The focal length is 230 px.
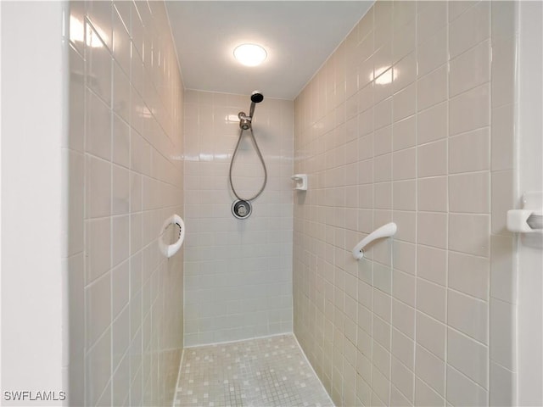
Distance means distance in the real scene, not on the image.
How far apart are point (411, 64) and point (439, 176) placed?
16.3 inches

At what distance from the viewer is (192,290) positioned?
70.6 inches

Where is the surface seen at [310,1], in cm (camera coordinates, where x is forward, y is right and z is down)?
(97, 17, -86)

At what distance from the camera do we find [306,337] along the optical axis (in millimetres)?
1672

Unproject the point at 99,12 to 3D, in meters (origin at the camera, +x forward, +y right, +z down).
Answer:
(0.43, -0.33, -0.37)

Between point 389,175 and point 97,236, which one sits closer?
point 97,236

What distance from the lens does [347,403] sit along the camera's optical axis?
116 centimetres

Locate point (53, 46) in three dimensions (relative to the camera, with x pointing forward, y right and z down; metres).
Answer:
(0.32, -0.31, -0.22)

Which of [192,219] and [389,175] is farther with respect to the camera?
[192,219]

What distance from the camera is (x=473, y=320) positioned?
2.01 feet

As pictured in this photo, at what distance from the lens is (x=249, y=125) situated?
1.75 m

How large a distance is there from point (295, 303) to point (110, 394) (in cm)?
157

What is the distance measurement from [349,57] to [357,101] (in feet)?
0.87

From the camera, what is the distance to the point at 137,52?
650mm

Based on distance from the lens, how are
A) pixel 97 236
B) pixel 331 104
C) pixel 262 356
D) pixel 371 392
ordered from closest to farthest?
pixel 97 236 → pixel 371 392 → pixel 331 104 → pixel 262 356

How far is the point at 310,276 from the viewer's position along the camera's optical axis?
1.63m

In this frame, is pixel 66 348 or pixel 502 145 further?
pixel 502 145

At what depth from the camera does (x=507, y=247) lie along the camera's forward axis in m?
0.54

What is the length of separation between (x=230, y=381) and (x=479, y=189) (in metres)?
1.63

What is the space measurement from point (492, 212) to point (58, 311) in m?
0.91

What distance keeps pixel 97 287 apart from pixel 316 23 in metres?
1.34

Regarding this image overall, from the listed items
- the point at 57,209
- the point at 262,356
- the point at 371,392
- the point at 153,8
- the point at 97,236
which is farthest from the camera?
the point at 262,356

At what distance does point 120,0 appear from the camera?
527 mm
